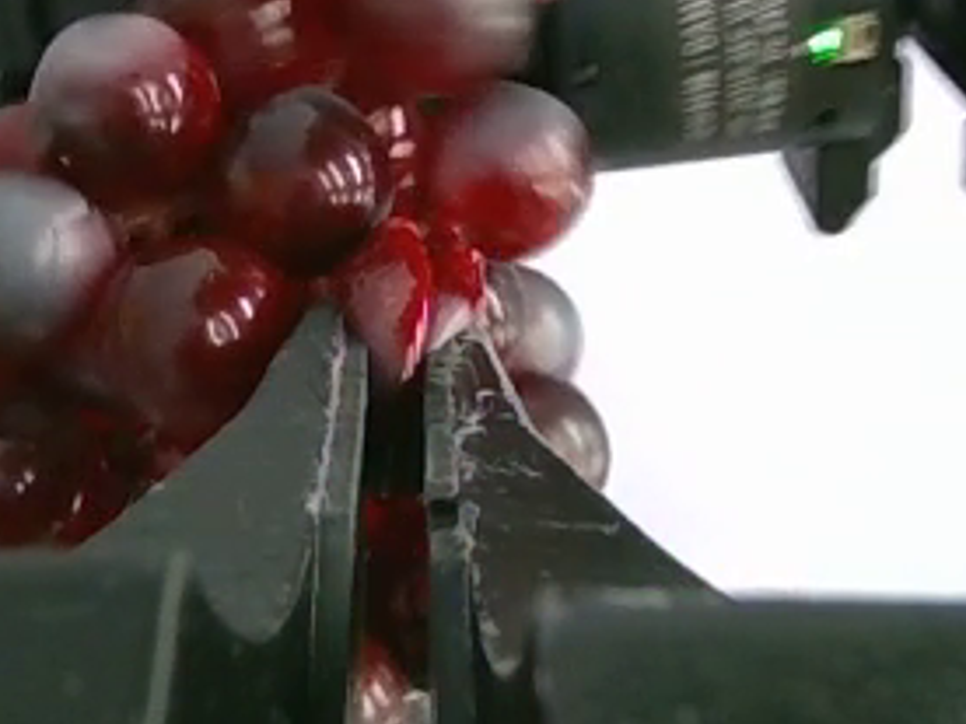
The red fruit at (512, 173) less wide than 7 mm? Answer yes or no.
No.
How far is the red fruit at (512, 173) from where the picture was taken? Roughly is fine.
Close to 151 mm.
